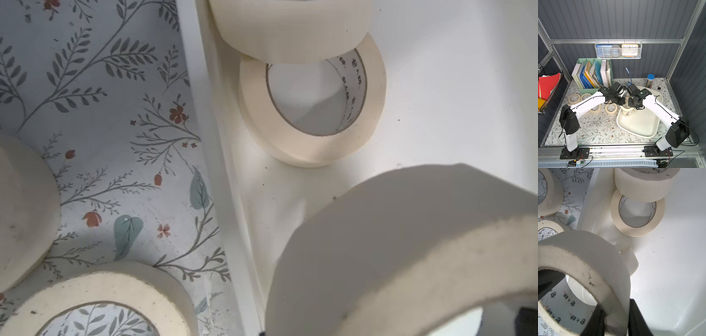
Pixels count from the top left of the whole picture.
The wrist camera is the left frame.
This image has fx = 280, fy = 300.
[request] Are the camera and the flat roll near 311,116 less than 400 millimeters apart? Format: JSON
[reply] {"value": true}
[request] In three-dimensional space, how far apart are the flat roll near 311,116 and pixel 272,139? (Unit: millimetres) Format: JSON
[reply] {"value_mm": 56}
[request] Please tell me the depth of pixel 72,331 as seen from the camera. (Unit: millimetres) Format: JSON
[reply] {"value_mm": 218}
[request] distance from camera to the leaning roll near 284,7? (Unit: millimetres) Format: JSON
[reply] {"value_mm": 168}
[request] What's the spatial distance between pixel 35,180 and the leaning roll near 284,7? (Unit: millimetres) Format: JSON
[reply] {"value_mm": 188}
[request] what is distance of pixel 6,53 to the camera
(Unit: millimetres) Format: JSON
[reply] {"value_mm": 232}
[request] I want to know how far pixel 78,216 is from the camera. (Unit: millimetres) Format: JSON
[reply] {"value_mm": 226}
